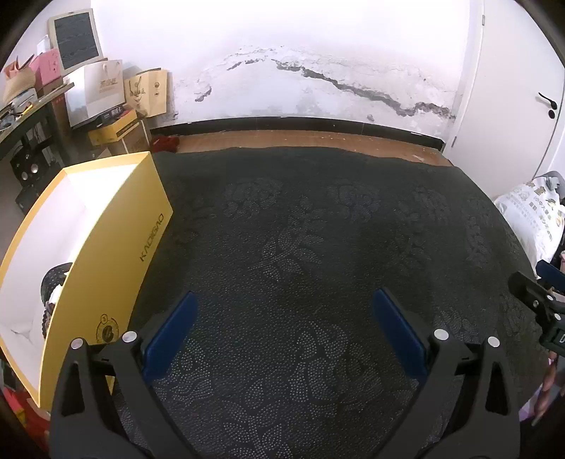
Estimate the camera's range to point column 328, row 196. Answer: ~32.4 centimeters
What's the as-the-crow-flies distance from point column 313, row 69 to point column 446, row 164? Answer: ~124.3 centimeters
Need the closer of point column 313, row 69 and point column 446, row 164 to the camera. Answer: Point column 313, row 69
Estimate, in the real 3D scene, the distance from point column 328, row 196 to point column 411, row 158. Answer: ~136.1 centimeters
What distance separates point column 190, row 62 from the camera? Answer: ~102.4 centimeters
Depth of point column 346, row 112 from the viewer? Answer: ~134.5 centimeters
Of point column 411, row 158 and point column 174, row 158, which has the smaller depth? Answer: Point column 174, row 158
